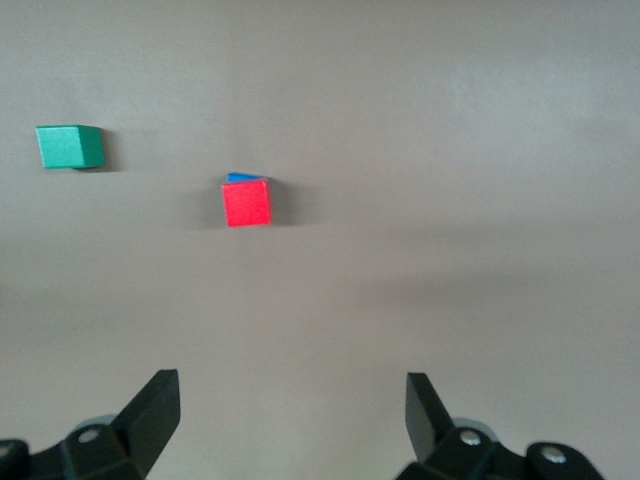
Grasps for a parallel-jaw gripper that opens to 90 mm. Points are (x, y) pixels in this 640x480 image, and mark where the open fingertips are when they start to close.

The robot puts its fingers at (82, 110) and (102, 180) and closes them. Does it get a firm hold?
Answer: Yes

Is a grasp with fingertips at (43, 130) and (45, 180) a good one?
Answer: No

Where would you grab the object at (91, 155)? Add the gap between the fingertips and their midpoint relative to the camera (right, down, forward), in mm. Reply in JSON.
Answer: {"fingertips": [[60, 175], [93, 118]], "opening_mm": 86, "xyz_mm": [-313, -120, 487]}

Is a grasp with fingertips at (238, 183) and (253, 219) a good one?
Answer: No

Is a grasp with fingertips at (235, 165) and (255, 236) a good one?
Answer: Yes

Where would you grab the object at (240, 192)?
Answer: [[221, 203], [280, 198]]

